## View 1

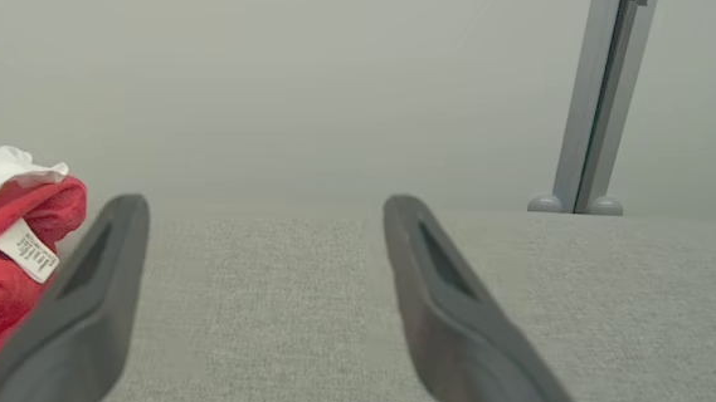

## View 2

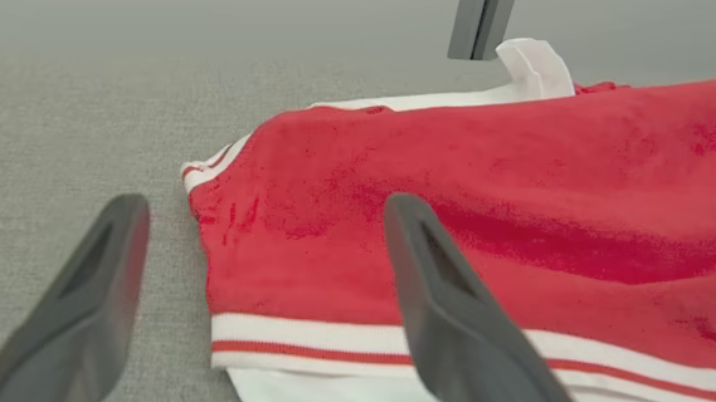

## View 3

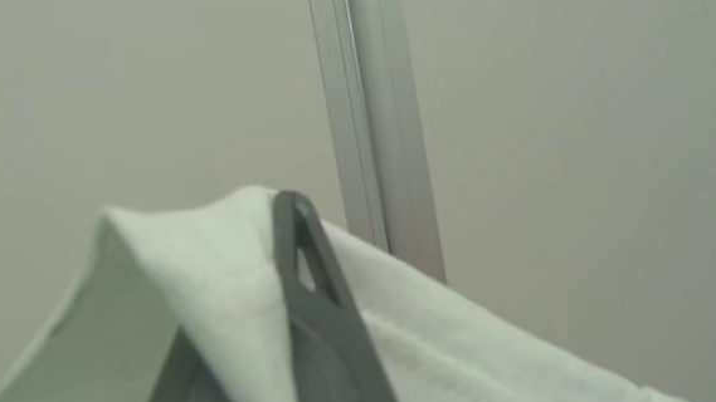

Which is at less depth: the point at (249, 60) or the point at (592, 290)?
the point at (249, 60)
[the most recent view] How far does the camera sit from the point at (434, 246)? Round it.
approx. 46 centimeters
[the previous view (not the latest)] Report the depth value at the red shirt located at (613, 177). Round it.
approx. 29 centimeters
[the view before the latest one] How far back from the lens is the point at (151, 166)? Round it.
approx. 28 centimeters
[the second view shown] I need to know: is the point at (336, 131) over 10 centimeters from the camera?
yes
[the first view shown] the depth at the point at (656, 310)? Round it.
approx. 36 centimeters
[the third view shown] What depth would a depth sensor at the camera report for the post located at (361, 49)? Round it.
approx. 45 centimeters
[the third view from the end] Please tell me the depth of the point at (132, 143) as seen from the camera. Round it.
approx. 75 centimeters
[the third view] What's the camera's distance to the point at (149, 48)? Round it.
approx. 38 centimeters
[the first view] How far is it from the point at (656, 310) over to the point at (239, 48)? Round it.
approx. 51 centimeters
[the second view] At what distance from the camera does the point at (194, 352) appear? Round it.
approx. 20 centimeters
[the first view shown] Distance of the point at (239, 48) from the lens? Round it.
approx. 70 centimeters
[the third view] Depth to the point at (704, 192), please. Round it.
approx. 55 centimeters
